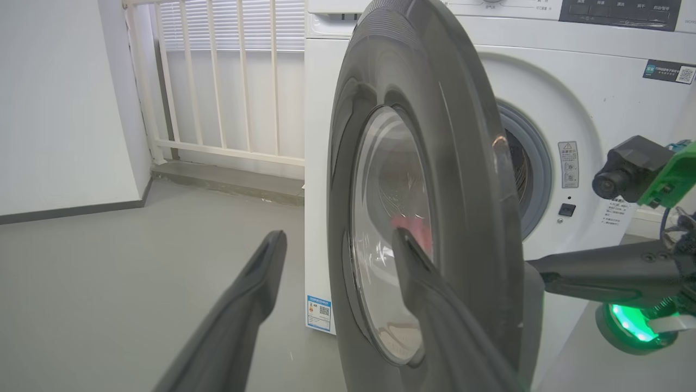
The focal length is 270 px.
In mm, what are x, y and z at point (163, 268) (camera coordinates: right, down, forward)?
(-716, 224, 1001)

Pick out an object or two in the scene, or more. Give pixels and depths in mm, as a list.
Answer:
- white railing (217, 81): 1471 mm

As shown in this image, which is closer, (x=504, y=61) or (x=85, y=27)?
(x=504, y=61)

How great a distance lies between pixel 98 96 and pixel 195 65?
509 millimetres

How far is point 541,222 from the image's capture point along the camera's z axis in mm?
485

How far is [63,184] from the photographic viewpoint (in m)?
1.28

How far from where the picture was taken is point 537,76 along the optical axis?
0.40m

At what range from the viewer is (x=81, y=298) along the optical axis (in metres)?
0.83

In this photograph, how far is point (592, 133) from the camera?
0.40 m

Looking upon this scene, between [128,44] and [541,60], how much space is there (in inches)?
76.08

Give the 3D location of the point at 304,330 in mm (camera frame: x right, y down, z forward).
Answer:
(-132, 351, 771)

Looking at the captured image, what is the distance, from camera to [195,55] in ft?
4.73

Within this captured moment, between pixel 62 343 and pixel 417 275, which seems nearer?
pixel 417 275

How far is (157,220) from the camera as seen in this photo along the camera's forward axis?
1.34 metres

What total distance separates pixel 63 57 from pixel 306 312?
5.103 feet

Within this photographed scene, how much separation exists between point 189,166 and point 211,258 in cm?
111.6

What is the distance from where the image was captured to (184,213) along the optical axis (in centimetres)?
142.8

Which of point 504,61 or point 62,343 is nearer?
point 504,61
